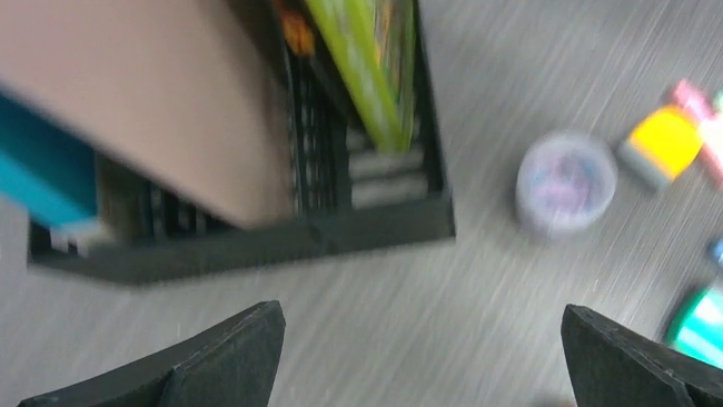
If one person said the green eraser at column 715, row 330 is left of the yellow-green book and another said the yellow-green book is left of the green eraser, which claim would be right, the second claim or the first claim?
1. the second claim
2. the first claim
1.
If someone wants the gripper to touch the green eraser, which way, right or left, should they move it in the camera's view?
1. right
2. left
1.
